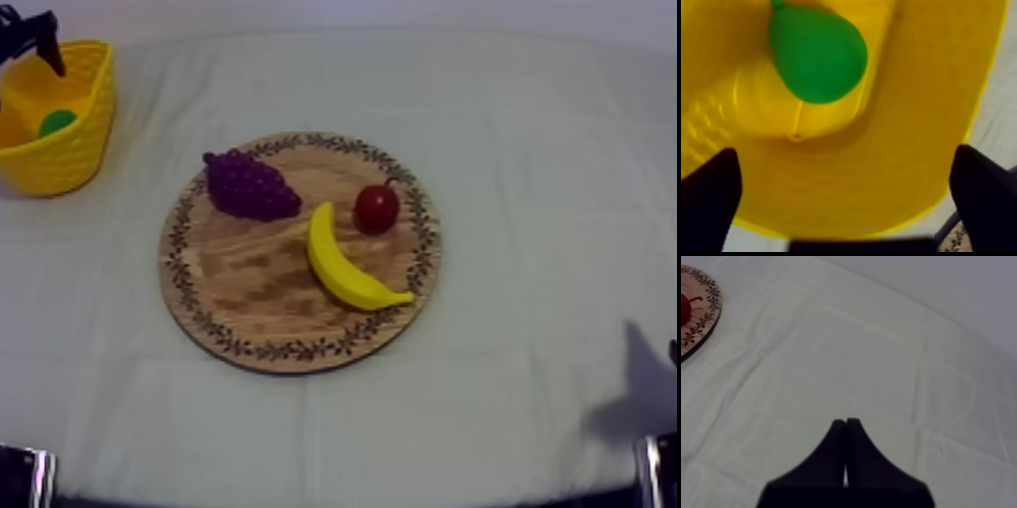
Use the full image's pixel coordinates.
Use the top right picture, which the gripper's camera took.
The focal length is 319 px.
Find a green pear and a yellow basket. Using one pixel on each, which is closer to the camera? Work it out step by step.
Green pear: at (815, 51), depth: about 20.5 cm
Yellow basket: at (928, 83), depth: about 22.9 cm
Comparison: 20.5 < 22.9
Answer: green pear
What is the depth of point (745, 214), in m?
0.177
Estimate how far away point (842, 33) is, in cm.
21.0
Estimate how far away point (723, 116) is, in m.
0.238
